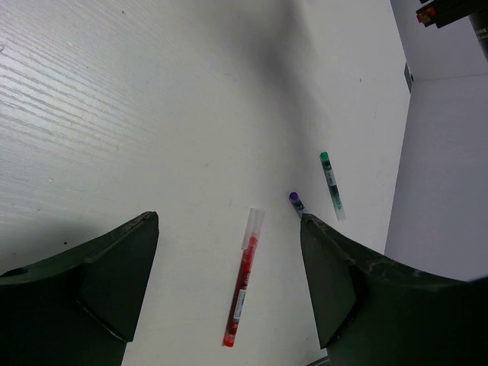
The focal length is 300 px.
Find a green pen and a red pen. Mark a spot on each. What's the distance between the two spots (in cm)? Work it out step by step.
Green pen: at (324, 156), depth ≈ 42.5 cm
Red pen: at (256, 215), depth ≈ 32.0 cm
Gap in the image plane ≈ 12.6 cm
Depth gap = 42.5 - 32.0 = 10.5 cm
Total distance = √(gap in the image plane² + depth gap²) = √(12.6² + 10.5²) = 16.4 cm
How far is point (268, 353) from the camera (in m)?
0.371
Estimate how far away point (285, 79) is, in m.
0.336
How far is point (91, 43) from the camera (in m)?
0.176
